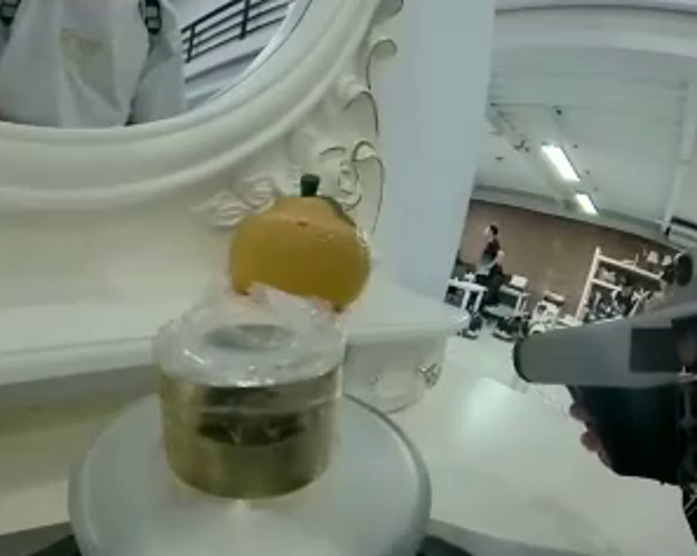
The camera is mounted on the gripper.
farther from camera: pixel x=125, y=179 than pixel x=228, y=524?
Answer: Yes
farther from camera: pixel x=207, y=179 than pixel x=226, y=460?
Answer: Yes
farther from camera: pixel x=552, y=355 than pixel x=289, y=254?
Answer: No
